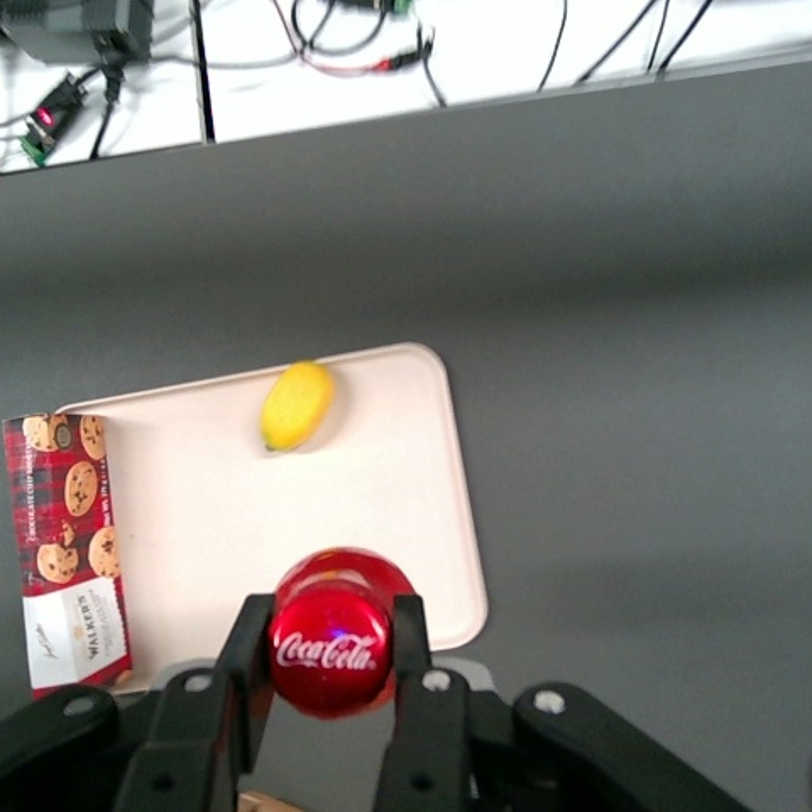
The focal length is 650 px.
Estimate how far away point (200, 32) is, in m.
0.629
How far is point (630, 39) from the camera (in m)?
0.588
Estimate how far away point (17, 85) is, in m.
0.635
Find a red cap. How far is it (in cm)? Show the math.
Pixel: (330, 630)
Endpoints: (330, 581), (330, 718)
Apparent size = 718 - 581 = 137 px
Physical size ≈ 2.7 cm
Depth = focal length × physical size / apparent size = 650 × 2.7 / 137 = 12.8 cm
